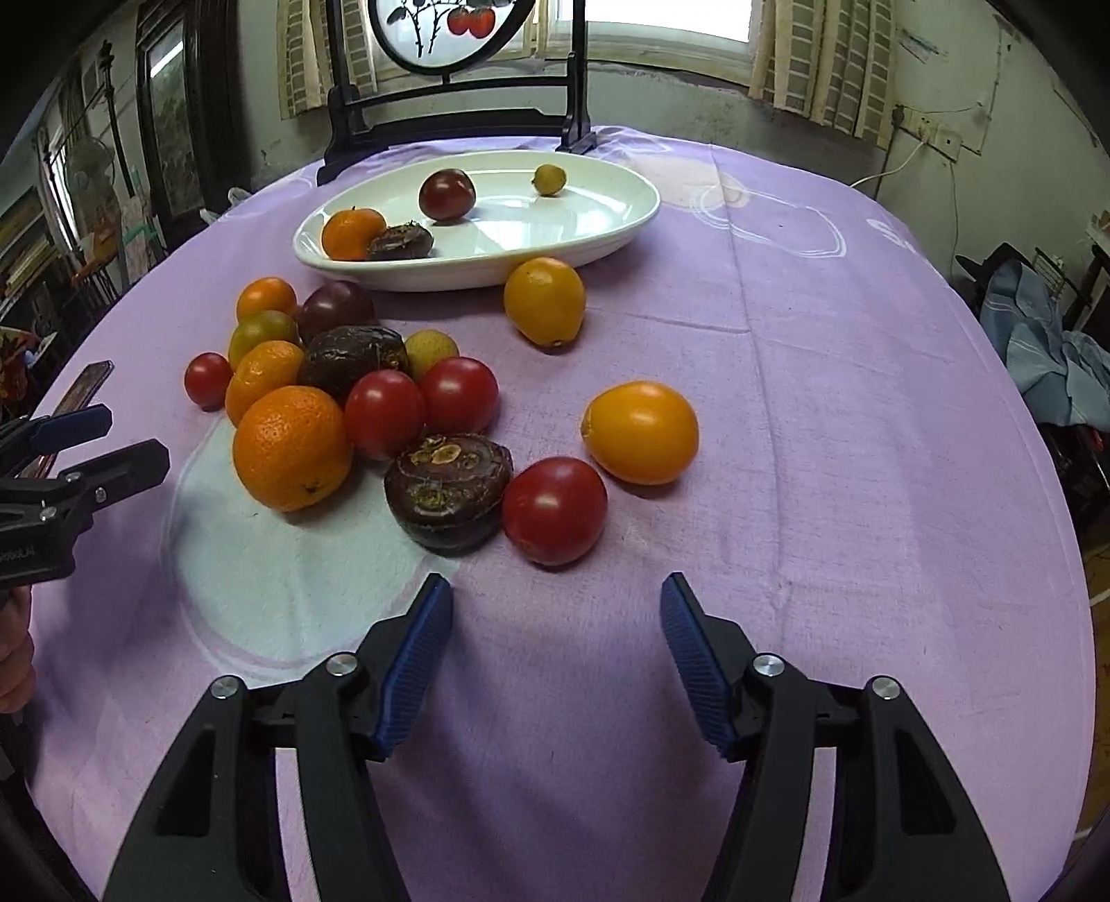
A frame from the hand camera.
If the red tomato at (x=553, y=510) were put where the dark red round fruit at (x=447, y=194) is and the dark red round fruit at (x=447, y=194) where the red tomato at (x=553, y=510) is, would the dark red round fruit at (x=447, y=194) be moving toward the camera?
Answer: yes
If the photo is rotated 90 degrees clockwise, which ends up farther right: the dark red round fruit at (x=447, y=194) or the red tomato at (x=553, y=510)?
Answer: the dark red round fruit
Scanning the photo from top to bottom, do you reach the dark red round fruit at (x=447, y=194) after the red tomato at (x=553, y=510)?
Answer: no
